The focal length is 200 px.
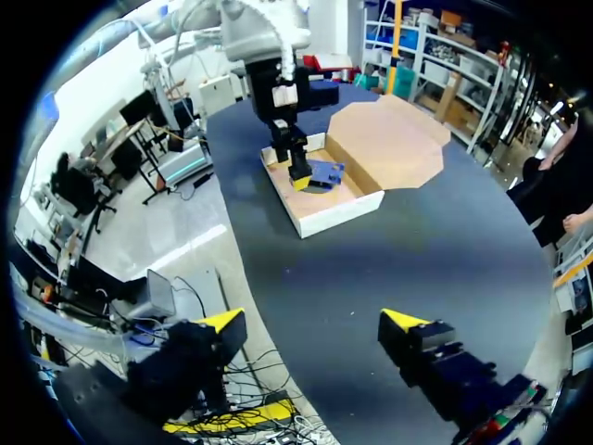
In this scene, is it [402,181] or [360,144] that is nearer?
[402,181]

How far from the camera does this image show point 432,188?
343 millimetres

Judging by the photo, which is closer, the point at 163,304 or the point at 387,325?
the point at 387,325

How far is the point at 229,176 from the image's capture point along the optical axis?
0.374 meters

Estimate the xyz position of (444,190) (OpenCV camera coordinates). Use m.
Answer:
(0.293, -0.103, 0.342)

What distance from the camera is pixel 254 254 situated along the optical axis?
0.281 meters

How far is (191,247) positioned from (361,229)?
4.098 feet

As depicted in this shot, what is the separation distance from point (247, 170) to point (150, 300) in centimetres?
81.4

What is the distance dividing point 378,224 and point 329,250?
93mm

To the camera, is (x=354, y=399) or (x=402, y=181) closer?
(x=354, y=399)

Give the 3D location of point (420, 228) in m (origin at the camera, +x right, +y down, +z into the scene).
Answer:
(0.188, -0.016, 0.293)

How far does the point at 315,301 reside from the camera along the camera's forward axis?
24.3 cm

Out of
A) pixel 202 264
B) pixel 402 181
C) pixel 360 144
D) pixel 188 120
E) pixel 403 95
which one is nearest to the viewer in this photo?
pixel 402 181

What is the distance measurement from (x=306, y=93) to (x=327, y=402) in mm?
369

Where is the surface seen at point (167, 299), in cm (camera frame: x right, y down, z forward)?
(-77.3, 33.6, 80.6)

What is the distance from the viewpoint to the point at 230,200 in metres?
0.339

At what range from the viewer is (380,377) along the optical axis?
7.33 inches

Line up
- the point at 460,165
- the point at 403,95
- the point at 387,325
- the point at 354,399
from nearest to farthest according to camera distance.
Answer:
1. the point at 387,325
2. the point at 354,399
3. the point at 460,165
4. the point at 403,95

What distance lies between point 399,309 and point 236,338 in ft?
0.716

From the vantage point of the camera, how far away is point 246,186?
354 millimetres

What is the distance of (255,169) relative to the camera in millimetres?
380

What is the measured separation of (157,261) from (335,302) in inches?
57.66

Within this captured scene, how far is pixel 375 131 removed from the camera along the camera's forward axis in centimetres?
31.2
